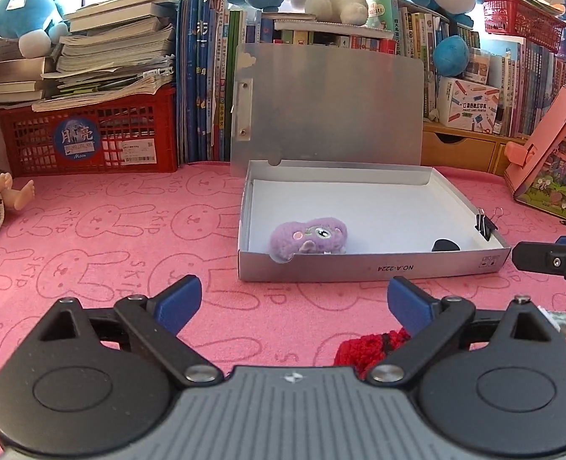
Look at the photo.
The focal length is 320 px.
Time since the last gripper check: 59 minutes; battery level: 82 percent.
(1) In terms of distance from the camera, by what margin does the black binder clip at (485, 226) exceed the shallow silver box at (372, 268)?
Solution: 2.0 inches
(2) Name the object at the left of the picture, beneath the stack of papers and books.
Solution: It is a red plastic basket.
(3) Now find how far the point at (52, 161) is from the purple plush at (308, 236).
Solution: 20.0 inches
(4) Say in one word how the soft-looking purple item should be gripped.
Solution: Gently
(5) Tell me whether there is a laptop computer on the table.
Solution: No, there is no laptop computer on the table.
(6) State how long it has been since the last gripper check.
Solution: It has been 59 minutes since the last gripper check.
